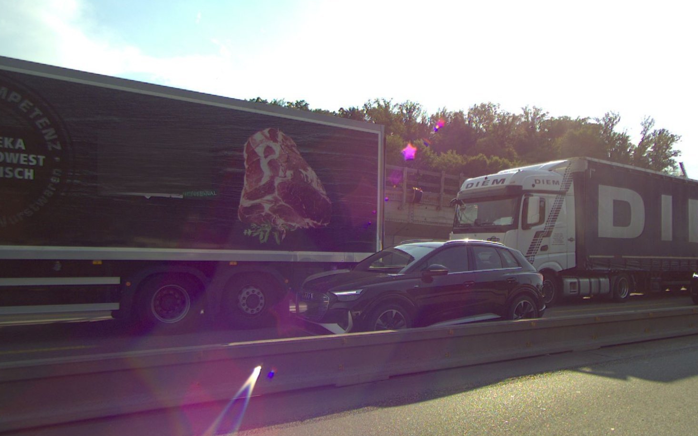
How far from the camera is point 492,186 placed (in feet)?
41.3

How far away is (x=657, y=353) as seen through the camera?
21.3ft

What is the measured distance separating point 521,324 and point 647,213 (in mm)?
11567

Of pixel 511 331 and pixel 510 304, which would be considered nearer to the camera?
pixel 511 331

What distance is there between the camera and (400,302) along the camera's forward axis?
21.4 ft

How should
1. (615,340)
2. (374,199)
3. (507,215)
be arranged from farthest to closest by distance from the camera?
(507,215), (374,199), (615,340)

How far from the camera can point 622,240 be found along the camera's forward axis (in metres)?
14.4

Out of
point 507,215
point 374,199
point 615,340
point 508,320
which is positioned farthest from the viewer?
point 507,215

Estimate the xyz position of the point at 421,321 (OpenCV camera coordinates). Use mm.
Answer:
(881, 1217, 5645)

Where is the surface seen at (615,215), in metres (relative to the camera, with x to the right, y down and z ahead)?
(8.11, -0.06, 14.22)

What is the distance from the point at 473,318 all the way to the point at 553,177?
8.09m

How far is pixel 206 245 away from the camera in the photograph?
25.3ft

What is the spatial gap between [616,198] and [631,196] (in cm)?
90

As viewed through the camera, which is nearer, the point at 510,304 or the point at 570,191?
the point at 510,304

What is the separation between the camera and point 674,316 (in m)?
8.61

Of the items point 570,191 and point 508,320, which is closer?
point 508,320

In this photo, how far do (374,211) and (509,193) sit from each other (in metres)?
6.62

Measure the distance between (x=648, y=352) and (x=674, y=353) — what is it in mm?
322

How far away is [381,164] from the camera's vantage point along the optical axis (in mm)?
9374

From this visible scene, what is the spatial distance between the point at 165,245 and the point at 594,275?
1196cm

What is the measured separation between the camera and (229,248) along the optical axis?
26.0ft

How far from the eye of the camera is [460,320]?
5.88 metres

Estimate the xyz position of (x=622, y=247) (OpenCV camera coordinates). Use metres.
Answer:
(8.40, 0.88, 14.32)
